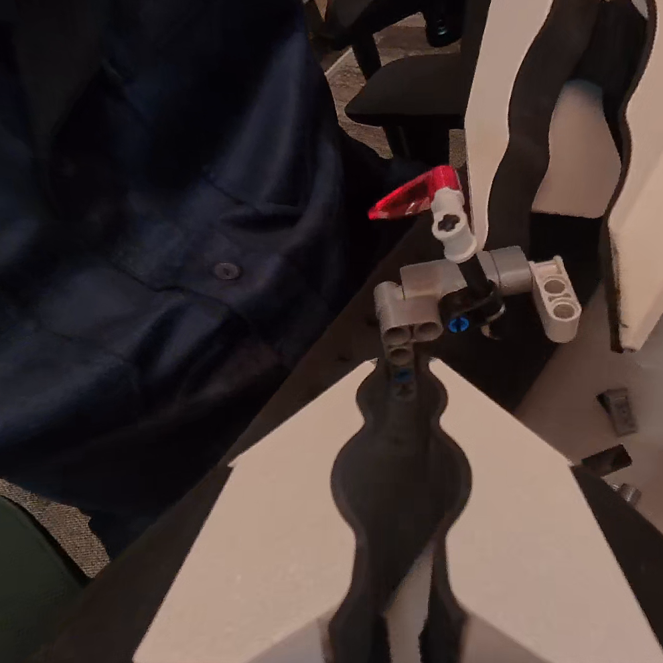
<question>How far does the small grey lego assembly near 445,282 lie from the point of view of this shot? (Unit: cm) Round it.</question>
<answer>It's roughly 14 centimeters from the lens.</answer>
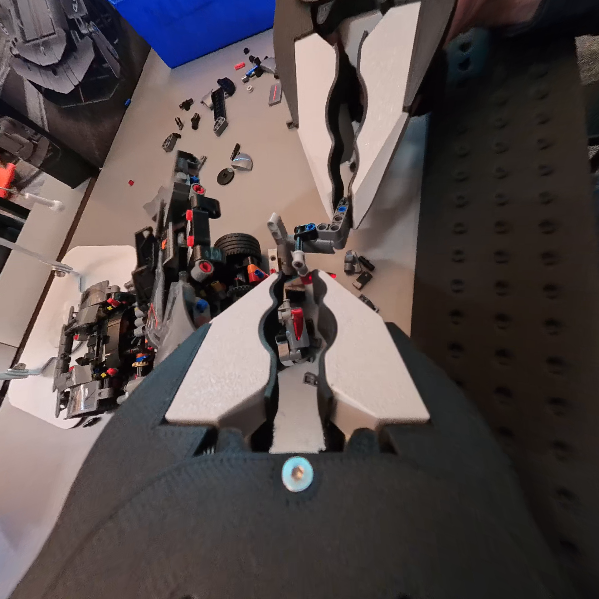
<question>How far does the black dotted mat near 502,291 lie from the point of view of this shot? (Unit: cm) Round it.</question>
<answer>It's roughly 16 centimeters from the lens.</answer>
